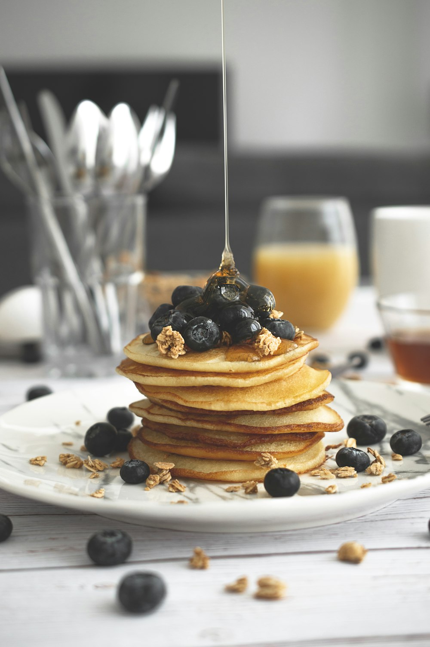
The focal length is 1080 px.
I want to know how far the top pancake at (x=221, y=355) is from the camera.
It's about 19.3 in away.

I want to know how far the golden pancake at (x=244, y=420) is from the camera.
It's about 19.4 in away.

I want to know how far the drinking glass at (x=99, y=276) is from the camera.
It's about 30.8 in away.

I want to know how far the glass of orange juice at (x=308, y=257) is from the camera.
It's about 34.4 in away.

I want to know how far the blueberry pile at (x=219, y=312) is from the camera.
It's about 20.0 in away.

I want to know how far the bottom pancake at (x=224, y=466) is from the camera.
It's about 19.2 in away.

